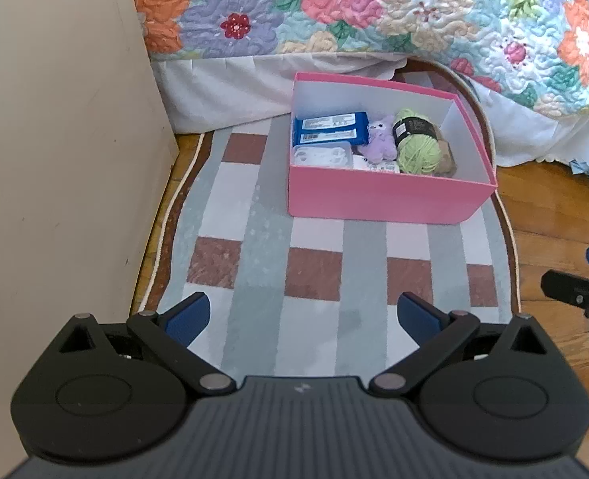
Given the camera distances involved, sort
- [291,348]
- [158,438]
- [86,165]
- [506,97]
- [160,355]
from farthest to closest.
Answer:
[506,97] → [291,348] → [86,165] → [160,355] → [158,438]

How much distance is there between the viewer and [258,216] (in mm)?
417

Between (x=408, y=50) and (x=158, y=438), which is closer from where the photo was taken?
(x=158, y=438)

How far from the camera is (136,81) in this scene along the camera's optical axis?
11.45 inches

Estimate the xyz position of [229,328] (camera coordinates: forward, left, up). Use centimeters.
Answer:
(34.7, 7.9, -10.8)

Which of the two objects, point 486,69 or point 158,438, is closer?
point 158,438

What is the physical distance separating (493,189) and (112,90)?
1.590 feet

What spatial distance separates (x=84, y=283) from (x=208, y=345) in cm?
16.3

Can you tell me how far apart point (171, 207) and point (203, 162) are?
0.094 meters

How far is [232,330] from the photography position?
0.346 m

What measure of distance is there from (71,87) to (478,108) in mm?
594

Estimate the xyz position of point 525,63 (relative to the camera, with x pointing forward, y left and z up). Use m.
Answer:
(0.302, -0.370, 0.277)

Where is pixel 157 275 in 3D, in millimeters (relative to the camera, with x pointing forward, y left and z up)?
(373, 186, -50)

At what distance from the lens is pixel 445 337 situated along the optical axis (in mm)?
77

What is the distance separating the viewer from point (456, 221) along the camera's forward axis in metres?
0.412

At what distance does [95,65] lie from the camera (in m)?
0.208

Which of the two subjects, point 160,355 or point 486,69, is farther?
point 486,69

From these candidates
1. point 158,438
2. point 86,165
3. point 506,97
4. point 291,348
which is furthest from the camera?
point 506,97

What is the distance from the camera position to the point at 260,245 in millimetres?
398

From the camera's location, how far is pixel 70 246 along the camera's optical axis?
0.739 ft

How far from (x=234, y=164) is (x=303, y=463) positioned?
45.9 cm

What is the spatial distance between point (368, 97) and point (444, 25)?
184 millimetres

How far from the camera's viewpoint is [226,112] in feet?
1.535
